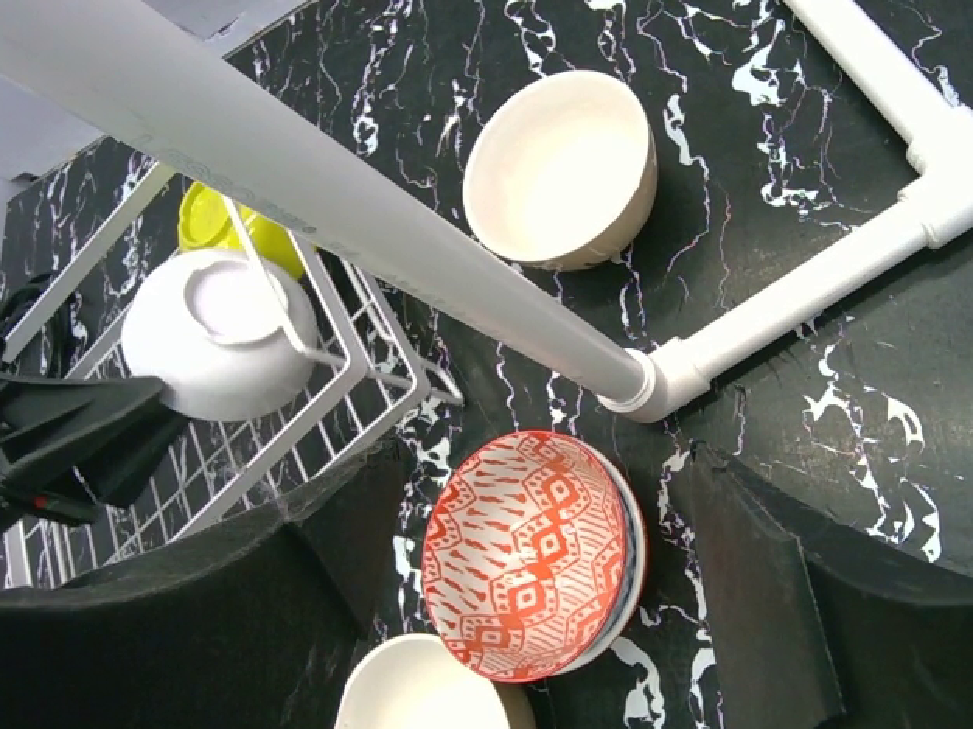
<question>How should the gripper move laterally to line up with the red bowl @ (523,568): to the right or to the left? Format: JSON</question>
<answer>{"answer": "left"}</answer>
<question>How must the tan bowl @ (563,156) translate in the camera frame (left/right, up/down, forward/back) to arrive where the red bowl @ (523,568) is? In centimeters, please. Use signs: + is right and down and forward. Format: JSON</question>
<answer>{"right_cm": -2.1, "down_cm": 23.7, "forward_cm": -3.5}</answer>
